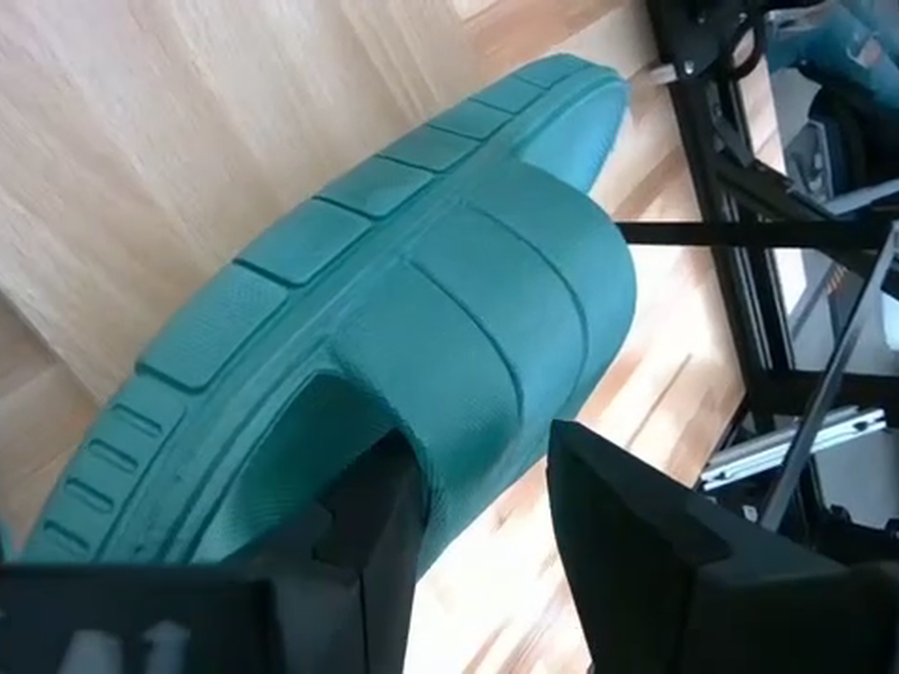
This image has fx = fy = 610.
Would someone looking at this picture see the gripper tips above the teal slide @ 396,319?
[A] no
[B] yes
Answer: A
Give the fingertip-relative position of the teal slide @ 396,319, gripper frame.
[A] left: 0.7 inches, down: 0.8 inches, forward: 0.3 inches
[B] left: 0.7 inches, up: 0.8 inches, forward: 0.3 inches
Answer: B
